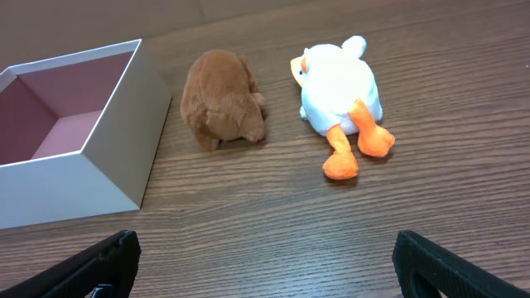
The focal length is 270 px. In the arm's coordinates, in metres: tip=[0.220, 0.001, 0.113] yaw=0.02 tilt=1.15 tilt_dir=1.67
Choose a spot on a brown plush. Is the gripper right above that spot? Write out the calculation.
Brown plush: at (221, 104)
Where the gripper would land: below the picture
Offset right in the picture ≈ -0.053 m
Offset up in the picture ≈ 0.168 m
Picture right, in the arm's axes = (cos(yaw), sin(yaw)) = (cos(0.02), sin(0.02)) = (1.000, 0.020)
Picture up, in the arm's axes = (-sin(yaw), cos(yaw)) = (-0.020, 1.000)
Move = offset right × picture right + offset up × picture up = -0.053 × (1.000, 0.020) + 0.168 × (-0.020, 1.000) = (-0.056, 0.167) m
New position = tip + move = (0.220, 0.001) + (-0.056, 0.167) = (0.164, 0.168) m
Distance to move = √((-0.056)² + 0.167²) = 0.176 m
Lined up (within 0.02 m)? 0.176 ≥ 0.02, so no
